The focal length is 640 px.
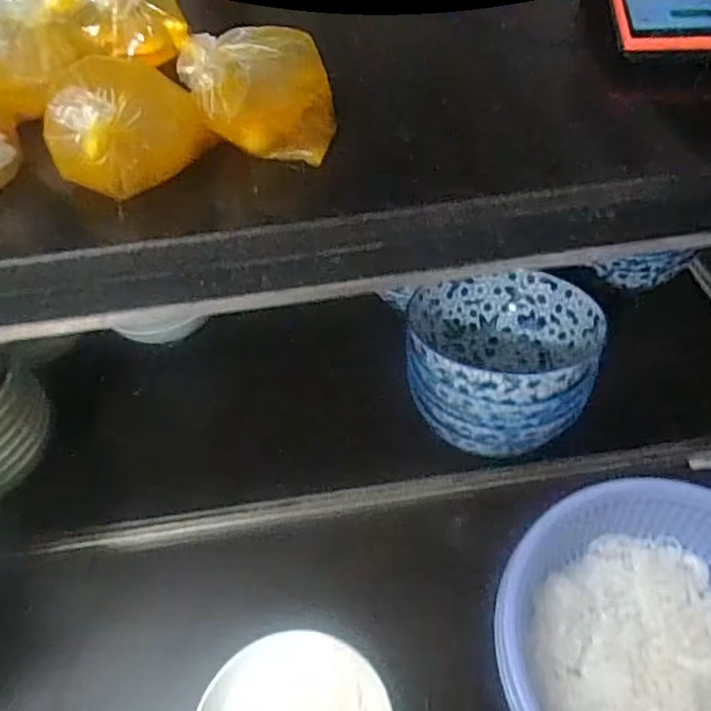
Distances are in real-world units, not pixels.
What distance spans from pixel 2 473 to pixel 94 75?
46.1cm

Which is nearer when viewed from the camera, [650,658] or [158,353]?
[650,658]

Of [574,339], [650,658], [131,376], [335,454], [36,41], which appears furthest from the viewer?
[335,454]

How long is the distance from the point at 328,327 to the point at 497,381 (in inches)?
16.26

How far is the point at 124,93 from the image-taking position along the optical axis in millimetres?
423

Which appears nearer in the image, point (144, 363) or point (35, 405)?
point (35, 405)

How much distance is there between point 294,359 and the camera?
3.130ft

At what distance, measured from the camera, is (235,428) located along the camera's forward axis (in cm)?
91.0

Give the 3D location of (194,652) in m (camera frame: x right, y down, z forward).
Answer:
(-0.186, 0.344, 0.738)

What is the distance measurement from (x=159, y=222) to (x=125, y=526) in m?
0.39

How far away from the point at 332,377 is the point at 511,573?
0.48 metres

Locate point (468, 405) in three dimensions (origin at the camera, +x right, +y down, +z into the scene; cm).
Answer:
(11.3, 5.1, 64.0)

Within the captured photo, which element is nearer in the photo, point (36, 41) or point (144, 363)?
point (36, 41)

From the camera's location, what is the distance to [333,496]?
0.76 metres

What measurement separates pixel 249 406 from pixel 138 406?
158 millimetres

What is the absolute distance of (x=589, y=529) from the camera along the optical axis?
62.5cm

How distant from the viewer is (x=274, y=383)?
94.1 centimetres

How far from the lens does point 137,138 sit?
0.43 m

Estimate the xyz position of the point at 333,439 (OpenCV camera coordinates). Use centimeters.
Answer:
(-3.3, 12.8, 97.3)

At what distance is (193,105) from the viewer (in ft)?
1.48

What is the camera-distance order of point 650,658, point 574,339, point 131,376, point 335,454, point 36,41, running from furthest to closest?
point 335,454, point 131,376, point 574,339, point 650,658, point 36,41

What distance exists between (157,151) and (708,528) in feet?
1.91

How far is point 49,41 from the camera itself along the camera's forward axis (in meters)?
0.49
